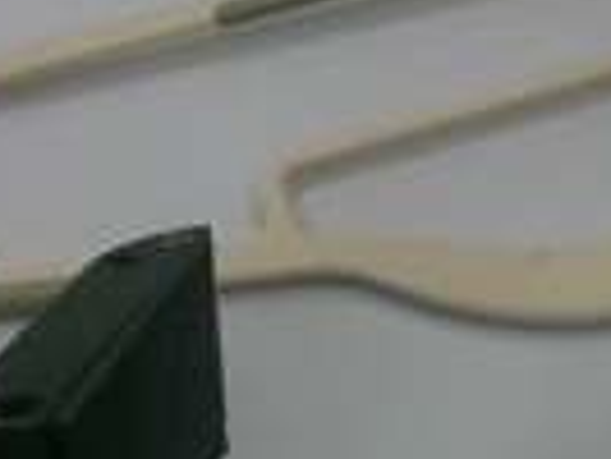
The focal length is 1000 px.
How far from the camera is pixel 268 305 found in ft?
0.703

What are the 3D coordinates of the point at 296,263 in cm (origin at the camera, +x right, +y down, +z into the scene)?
(-0.1, 0.7, 21.8)

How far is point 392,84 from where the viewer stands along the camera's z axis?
253 mm

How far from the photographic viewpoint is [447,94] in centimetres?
24.9

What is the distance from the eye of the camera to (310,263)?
218mm

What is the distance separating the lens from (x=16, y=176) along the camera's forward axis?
250 mm

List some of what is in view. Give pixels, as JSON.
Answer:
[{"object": "hanger", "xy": [576, 277]}]

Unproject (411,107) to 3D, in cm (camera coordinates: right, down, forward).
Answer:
(2.7, -3.0, 24.7)

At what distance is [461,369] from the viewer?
0.648ft

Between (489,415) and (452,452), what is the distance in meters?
0.011

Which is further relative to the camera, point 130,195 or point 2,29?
point 2,29

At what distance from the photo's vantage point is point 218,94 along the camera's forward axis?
26.0cm

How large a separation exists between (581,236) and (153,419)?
5.77 inches

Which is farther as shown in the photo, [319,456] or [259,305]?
[259,305]

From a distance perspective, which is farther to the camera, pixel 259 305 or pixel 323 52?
pixel 323 52

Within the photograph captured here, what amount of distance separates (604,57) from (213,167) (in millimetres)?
102

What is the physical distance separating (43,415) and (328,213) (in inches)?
6.30

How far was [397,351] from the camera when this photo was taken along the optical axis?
202 millimetres
